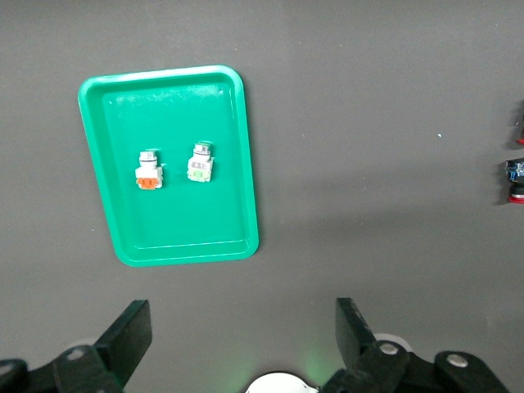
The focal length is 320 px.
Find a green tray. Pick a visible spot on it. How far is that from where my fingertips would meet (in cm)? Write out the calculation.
Where the fingertips would meet: at (244, 319), depth ≈ 16.4 cm
Green tray: at (186, 221), depth ≈ 58.8 cm
Ahead = object depth − fingertip depth = 58.8 − 16.4 = 42.4 cm
Right of the fingertips ≈ -13.5 cm
Down from the fingertips ≈ -2.2 cm
Total distance = √(ahead² + right² + down²) = √(42.4² + (-13.5)² + (-2.2)²) = 44.6 cm
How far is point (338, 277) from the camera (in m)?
0.621
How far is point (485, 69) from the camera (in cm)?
51.1
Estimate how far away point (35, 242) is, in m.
0.601
